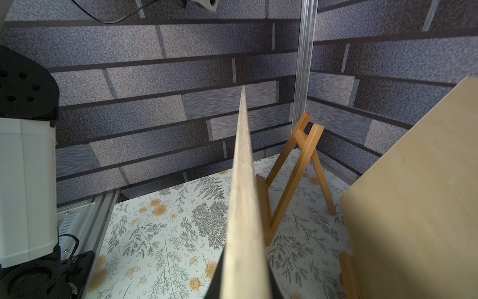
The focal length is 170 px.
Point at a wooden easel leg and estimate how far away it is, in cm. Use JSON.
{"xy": [317, 129], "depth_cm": 30.4}
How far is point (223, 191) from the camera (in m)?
0.540
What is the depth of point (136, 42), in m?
0.433
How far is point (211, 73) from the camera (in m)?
0.534
